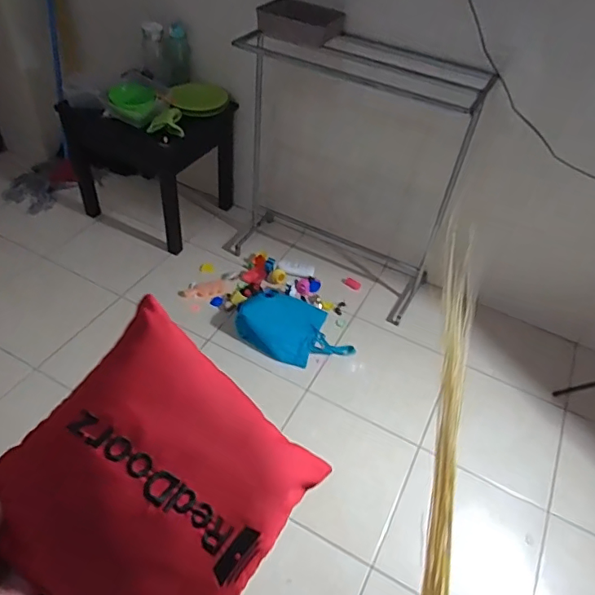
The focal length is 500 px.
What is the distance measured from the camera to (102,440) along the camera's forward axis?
41.4 cm

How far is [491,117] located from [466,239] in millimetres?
422

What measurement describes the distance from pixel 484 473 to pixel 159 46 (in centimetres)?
188.7

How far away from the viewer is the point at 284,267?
2.01 metres

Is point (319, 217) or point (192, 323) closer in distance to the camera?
point (192, 323)

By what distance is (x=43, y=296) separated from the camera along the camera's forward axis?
1.91 meters

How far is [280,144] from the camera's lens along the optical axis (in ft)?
6.55

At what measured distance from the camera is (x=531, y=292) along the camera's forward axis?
1.87 metres

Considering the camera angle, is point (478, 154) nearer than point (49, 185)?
Yes

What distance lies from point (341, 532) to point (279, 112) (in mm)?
1476

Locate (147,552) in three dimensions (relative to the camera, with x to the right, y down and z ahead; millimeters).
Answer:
(-120, 204, 397)

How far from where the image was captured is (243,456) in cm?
45.4

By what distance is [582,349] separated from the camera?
1827mm

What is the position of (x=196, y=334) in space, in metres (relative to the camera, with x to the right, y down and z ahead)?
(-0.354, 0.130, 1.746)

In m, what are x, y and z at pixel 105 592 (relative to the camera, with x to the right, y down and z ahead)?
(-0.150, 0.232, 0.390)

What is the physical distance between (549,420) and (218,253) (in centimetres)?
135.5

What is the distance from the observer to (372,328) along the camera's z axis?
185.6 cm

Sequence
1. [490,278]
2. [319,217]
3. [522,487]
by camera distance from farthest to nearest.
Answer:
[319,217] → [490,278] → [522,487]

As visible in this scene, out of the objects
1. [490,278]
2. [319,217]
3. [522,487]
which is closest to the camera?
[522,487]

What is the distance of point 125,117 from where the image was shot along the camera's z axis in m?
1.79

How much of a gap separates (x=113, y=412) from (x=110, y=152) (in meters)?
2.07

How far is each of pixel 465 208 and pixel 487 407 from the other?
0.69 m

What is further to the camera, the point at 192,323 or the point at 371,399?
the point at 192,323
